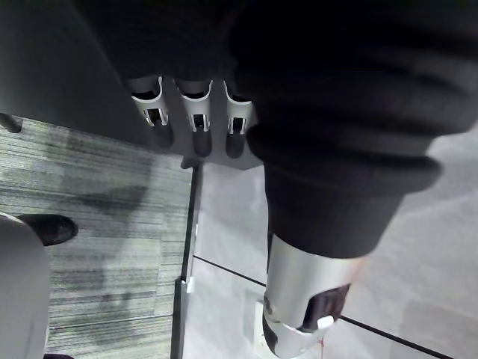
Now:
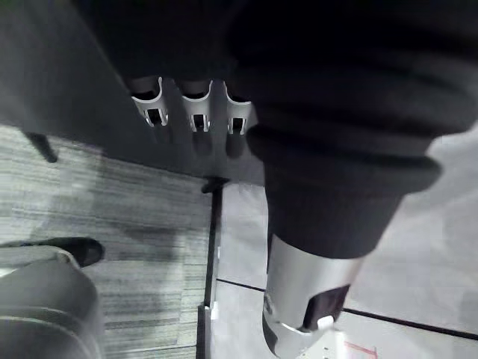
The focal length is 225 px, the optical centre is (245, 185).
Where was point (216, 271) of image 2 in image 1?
[193, 248]
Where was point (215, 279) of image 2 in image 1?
[192, 255]
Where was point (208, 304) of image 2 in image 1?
[184, 279]
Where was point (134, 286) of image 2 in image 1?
[109, 261]
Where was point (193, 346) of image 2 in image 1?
[170, 315]
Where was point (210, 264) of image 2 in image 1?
[188, 241]
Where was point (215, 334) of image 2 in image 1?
[190, 306]
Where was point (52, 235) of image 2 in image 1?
[19, 211]
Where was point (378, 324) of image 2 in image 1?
hidden
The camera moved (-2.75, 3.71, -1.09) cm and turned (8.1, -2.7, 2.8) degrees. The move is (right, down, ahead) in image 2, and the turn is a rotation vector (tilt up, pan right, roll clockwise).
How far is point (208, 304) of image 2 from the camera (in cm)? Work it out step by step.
In image 1: (184, 279)
Lens distortion: small
With the camera's turn undone = (184, 279) rotated by (-8.1, 2.7, -2.8) degrees = (197, 320)
Parallax in y = 320 - 304 = 16 px
Pixels from centre = 320 - 185 = 135 px
Depth = (focal length * move down - pixels from centre * move ahead) / parallax = (225 * 3.71 - 135 * (-1.09)) / 16 = (834.75 - (-147.15)) / 16 = 981.9 / 16 = 61.4 cm
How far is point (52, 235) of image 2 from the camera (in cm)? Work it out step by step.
In image 1: (19, 211)
Lens distortion: small
With the camera's turn undone = (19, 211) rotated by (-8.1, 2.7, -2.8) degrees = (35, 253)
Parallax in y = 253 - 235 = 18 px
Pixels from centre = 253 - 185 = 68 px
Depth = (focal length * move down - pixels from centre * move ahead) / parallax = (225 * 3.71 - 68 * (-1.09)) / 18 = (834.75 - (-74.12)) / 18 = 908.87 / 18 = 50.5 cm
